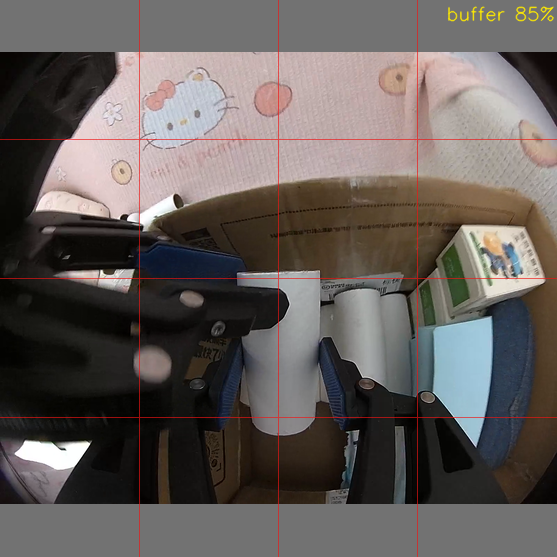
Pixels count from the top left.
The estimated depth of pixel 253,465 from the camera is 202 mm.
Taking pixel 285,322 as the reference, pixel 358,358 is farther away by 68 mm.
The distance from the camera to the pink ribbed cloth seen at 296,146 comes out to 300 mm.
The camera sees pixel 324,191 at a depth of 112 mm.
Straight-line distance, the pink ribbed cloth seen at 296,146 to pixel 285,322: 321 mm.
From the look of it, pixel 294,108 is 254 mm from the camera.
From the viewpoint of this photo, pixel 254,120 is 281 mm away.
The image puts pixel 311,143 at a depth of 290 mm.
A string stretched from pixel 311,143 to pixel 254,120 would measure 105 mm.
